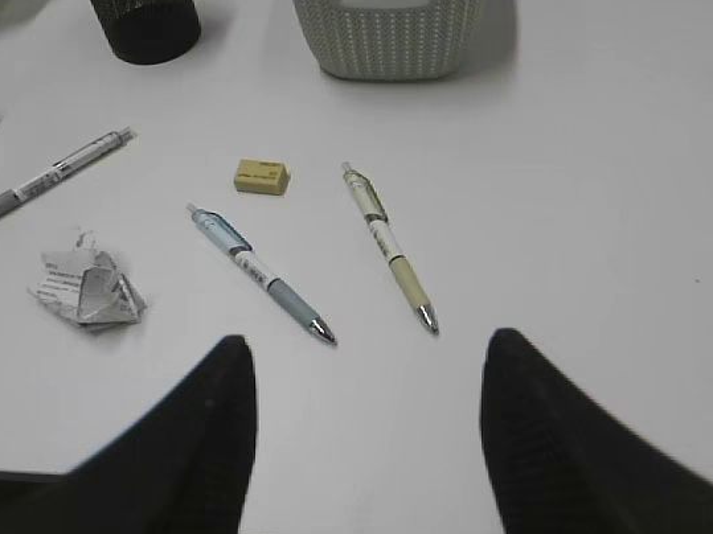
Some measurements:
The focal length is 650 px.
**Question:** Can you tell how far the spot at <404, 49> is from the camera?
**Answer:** It's roughly 47.1 centimeters from the lens.

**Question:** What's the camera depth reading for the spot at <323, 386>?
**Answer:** The camera is 36.1 centimeters from the spot at <323, 386>.

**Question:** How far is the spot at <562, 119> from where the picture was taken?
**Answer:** Close to 47.1 centimeters.

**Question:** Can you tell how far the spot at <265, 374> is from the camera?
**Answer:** The camera is 36.8 centimeters from the spot at <265, 374>.

